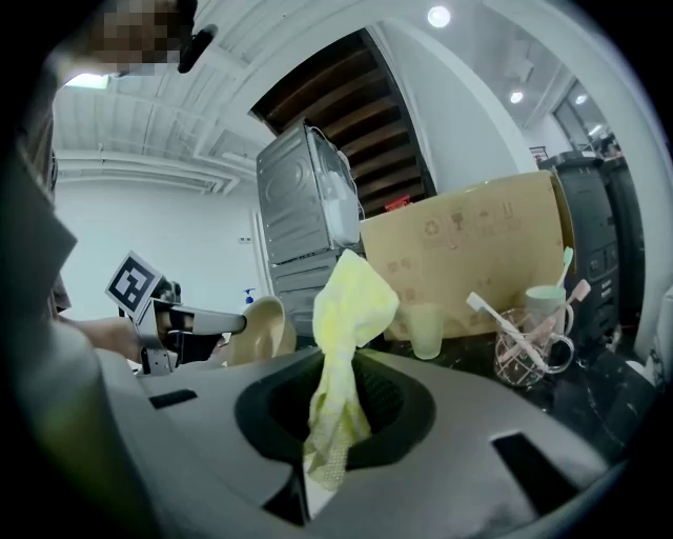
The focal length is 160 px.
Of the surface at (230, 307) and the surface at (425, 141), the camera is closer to the surface at (425, 141).
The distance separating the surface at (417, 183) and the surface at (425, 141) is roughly 0.54m.
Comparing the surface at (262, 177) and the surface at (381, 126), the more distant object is the surface at (381, 126).
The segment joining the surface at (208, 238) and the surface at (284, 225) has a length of 1.72m.
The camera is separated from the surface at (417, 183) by 1.74m.
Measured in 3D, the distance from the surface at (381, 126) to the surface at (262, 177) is 1.29m.
